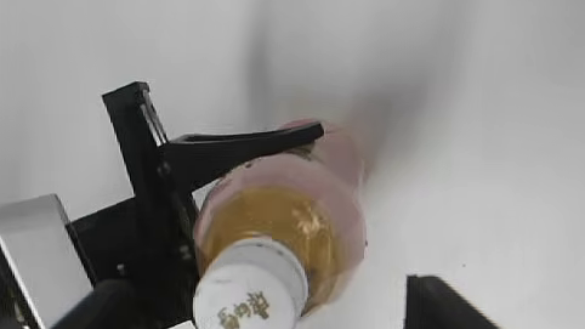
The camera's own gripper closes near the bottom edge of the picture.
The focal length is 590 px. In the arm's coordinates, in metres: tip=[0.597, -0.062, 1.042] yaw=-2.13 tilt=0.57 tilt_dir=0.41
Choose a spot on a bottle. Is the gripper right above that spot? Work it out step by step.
Bottle: pixel (273, 279)
Spot straight below the gripper: (468, 193)
Offset right in the image: about -0.018 m
Offset up in the image: about -0.003 m
Image right, in the arm's axes = (cos(yaw), sin(yaw)) = (cos(-2.13), sin(-2.13)) = (-0.531, -0.848)
Image up, in the arm's axes = (-sin(yaw), cos(yaw)) = (0.848, -0.531)
Move = offset right * image right + offset up * image up = -0.018 * (-0.531, -0.848) + (-0.003) * (0.848, -0.531) = (0.007, 0.017) m
New position = tip + move = (0.597, -0.062) + (0.007, 0.017) = (0.604, -0.045) m
Length of the move = sqrt(0.007^2 + 0.017^2) = 0.018 m
Lined up (within 0.02 m)? 0.018 < 0.02, so yes
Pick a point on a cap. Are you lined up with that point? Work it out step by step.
Cap: pixel (251, 291)
Spot straight below the gripper: (468, 193)
Offset right in the image: about -0.024 m
Offset up in the image: about -0.007 m
Image right, in the arm's axes = (cos(yaw), sin(yaw)) = (cos(-2.13), sin(-2.13)) = (-0.531, -0.848)
Image up, in the arm's axes = (-sin(yaw), cos(yaw)) = (0.848, -0.531)
Move = offset right * image right + offset up * image up = -0.024 * (-0.531, -0.848) + (-0.007) * (0.848, -0.531) = (0.007, 0.024) m
New position = tip + move = (0.597, -0.062) + (0.007, 0.024) = (0.604, -0.038) m
Length of the move = sqrt(0.007^2 + 0.024^2) = 0.025 m
Lined up (within 0.02 m)? 0.025 >= 0.02, so no
